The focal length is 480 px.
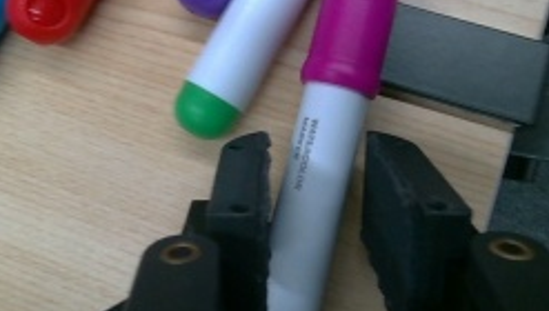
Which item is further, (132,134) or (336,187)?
(132,134)

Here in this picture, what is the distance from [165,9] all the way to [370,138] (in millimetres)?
64

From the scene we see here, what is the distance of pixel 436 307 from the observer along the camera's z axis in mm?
74

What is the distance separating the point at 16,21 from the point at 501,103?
0.369 ft

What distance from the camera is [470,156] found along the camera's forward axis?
11.5 cm

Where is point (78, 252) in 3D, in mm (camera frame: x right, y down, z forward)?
(-47, 23, 117)

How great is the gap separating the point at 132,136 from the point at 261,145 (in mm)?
40

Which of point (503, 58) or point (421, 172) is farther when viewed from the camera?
point (503, 58)

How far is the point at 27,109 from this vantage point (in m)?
0.12

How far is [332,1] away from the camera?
8.7cm

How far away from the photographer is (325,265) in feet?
0.29

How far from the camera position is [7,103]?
0.397ft

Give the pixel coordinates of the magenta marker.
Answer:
(338, 94)

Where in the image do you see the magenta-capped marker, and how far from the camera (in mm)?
(327, 127), 90 mm

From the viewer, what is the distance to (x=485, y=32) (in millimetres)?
113

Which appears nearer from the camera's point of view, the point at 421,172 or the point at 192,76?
the point at 421,172

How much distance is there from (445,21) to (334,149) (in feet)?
0.16

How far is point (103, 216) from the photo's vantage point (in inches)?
4.63

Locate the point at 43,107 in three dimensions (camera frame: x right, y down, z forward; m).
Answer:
(-0.058, -0.012, 0.120)
